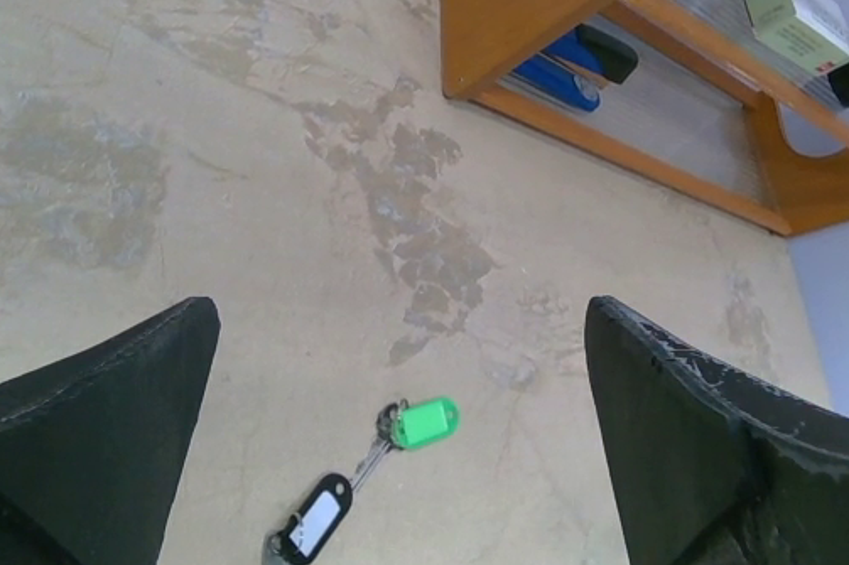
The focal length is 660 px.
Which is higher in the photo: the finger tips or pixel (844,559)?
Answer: The finger tips.
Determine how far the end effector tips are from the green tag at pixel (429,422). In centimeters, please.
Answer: ~25.8cm.
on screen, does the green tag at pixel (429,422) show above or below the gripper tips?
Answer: Below.
